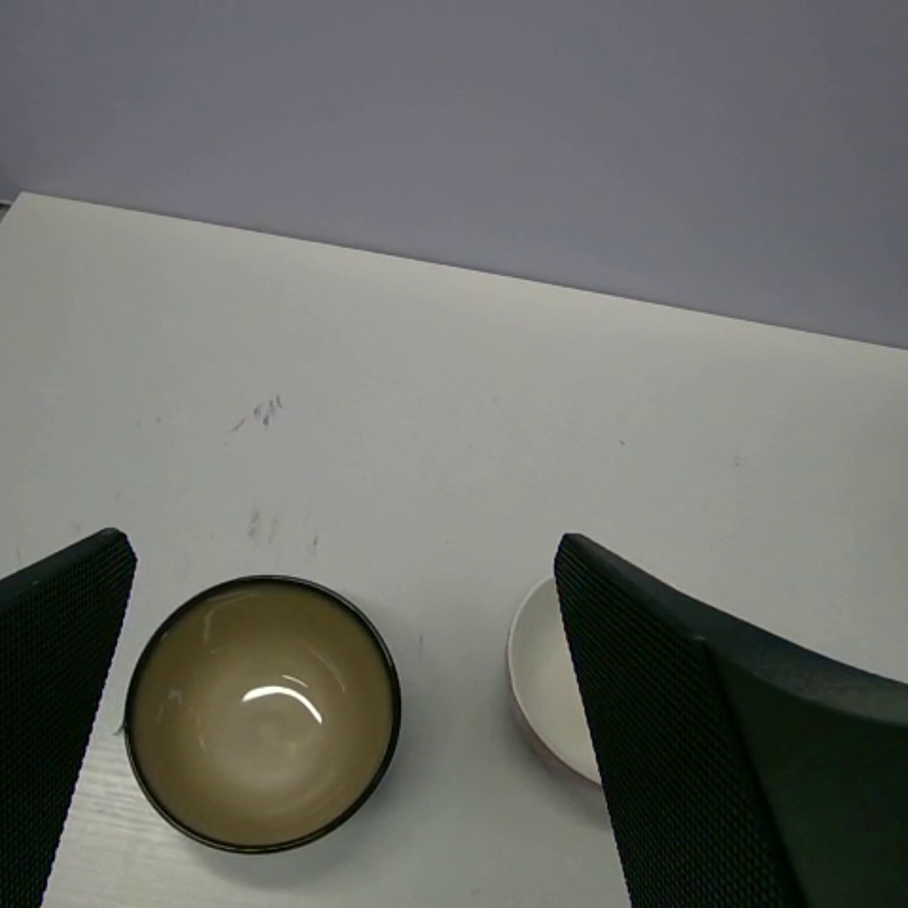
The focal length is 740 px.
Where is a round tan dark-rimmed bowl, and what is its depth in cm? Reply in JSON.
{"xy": [265, 695], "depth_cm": 38.3}
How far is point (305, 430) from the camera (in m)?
0.498
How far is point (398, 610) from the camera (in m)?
0.434
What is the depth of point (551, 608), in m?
0.399
